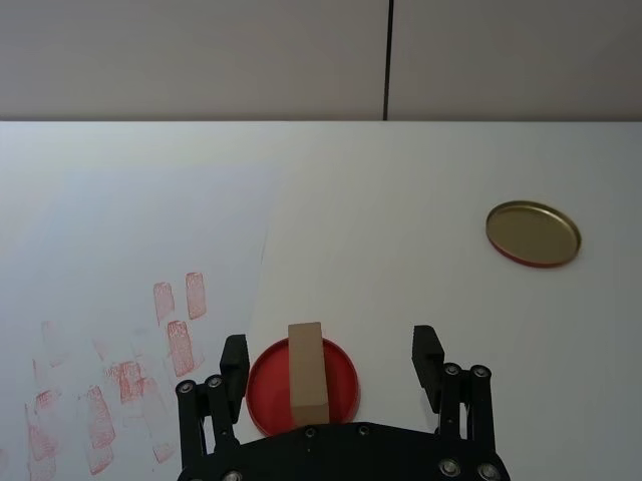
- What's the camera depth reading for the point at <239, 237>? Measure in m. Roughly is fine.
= 0.31
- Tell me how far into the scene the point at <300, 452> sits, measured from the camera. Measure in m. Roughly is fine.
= 0.11
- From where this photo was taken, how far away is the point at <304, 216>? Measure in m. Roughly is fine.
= 0.32
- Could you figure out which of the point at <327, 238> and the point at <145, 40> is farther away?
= point at <145, 40>
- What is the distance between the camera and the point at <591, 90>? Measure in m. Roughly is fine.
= 0.36
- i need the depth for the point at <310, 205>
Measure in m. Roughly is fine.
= 0.33
